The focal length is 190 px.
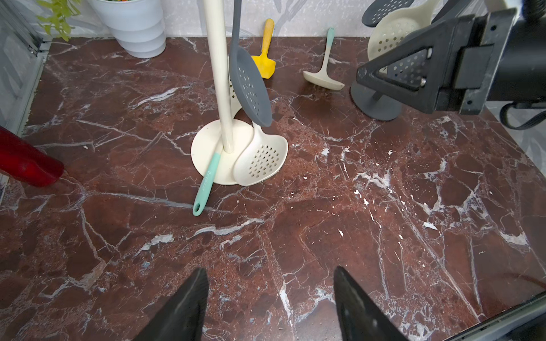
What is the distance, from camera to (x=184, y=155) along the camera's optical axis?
0.360 m

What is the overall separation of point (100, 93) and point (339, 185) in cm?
51.5

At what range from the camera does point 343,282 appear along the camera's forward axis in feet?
0.269

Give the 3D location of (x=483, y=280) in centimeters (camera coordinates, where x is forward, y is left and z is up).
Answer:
(34.7, -38.4, -18.9)

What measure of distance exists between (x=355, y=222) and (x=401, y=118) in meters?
0.310

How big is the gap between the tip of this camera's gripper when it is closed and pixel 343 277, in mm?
34

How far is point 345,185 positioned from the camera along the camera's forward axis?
386 mm

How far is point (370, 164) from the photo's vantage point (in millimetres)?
416

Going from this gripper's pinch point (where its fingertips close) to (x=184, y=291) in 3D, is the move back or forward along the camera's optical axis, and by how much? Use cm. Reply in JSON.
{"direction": "back", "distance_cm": 1.8}

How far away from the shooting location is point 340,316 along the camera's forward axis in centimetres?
8.7

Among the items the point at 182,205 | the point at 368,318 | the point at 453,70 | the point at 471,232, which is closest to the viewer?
the point at 368,318

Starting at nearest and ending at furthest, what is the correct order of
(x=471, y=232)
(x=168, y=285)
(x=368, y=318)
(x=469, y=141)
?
(x=368, y=318)
(x=168, y=285)
(x=471, y=232)
(x=469, y=141)

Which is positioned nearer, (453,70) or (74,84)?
(453,70)

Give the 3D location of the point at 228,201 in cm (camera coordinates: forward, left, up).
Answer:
(33.7, 7.6, -5.3)

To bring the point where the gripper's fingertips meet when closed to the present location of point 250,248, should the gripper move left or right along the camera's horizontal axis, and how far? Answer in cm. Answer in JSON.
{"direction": "left", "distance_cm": 3.4}

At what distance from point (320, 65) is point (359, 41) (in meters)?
0.201

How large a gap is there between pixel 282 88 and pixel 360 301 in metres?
0.466

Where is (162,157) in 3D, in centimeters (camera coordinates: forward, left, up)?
(35.2, 20.1, 2.0)

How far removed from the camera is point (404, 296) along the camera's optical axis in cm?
31.6

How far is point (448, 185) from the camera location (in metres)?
0.426

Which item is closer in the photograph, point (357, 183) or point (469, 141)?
point (357, 183)

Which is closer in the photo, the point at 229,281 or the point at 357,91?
the point at 229,281

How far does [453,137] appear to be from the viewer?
0.492 m

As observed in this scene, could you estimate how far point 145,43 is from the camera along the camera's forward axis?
16.28 inches

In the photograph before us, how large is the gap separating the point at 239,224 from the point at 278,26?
1.787ft

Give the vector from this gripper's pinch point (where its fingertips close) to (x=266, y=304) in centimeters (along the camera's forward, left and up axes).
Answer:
(18.7, 0.7, -13.6)

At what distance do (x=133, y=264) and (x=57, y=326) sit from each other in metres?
0.095
